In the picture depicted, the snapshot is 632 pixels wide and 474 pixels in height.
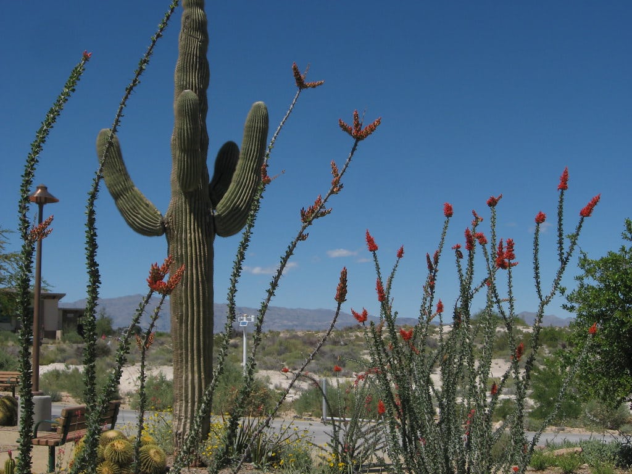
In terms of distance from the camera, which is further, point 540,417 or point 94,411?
point 540,417

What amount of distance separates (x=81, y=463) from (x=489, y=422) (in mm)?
2347

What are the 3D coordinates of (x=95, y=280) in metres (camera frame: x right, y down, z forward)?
(-0.90, 0.18, 2.53)

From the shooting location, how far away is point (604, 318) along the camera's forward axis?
26.0 ft

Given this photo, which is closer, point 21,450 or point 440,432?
point 21,450

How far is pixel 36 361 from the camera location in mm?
10172

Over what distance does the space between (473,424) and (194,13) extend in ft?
21.8

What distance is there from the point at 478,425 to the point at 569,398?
514 cm

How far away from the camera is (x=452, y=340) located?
4066 millimetres

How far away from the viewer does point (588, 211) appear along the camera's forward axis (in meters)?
3.91

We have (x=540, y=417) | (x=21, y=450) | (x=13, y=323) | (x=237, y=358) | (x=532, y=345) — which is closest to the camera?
(x=21, y=450)

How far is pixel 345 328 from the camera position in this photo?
41.2 meters

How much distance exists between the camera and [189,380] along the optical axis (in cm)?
724

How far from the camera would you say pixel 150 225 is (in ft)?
25.1

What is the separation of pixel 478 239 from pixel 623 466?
18.5ft

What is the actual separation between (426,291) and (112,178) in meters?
5.02

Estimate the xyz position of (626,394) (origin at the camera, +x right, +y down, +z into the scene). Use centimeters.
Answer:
(388, 196, 768)

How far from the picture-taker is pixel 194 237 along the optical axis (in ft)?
24.6

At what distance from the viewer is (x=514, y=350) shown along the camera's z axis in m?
3.56

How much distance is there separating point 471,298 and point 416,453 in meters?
1.10

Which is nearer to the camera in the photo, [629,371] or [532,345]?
[532,345]

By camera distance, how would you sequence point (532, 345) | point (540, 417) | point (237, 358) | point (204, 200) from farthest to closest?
point (237, 358)
point (540, 417)
point (204, 200)
point (532, 345)

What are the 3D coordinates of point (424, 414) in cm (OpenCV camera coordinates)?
(70, 114, 396)
